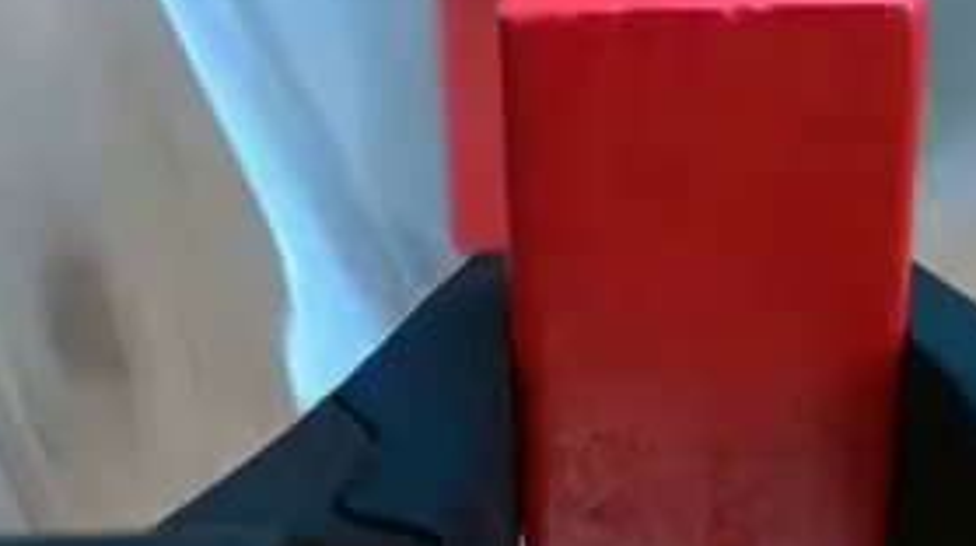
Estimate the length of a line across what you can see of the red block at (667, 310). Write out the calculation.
Real size ~ 2.8 cm
Edges: (515, 315), (904, 304)
Apparent size = sqrt((904 - 515)**2 + (315 - 304)**2) = 389 px
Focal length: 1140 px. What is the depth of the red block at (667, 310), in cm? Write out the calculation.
Distance = focal length * real size / apparent size = 1140 * 2.8 / 389 = 8.2 cm
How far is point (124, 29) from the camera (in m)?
0.269
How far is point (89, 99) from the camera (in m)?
0.266
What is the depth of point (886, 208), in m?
0.079
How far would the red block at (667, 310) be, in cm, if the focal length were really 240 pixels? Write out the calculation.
Distance = focal length * real size / apparent size = 240 * 2.8 / 389 = 1.7 cm
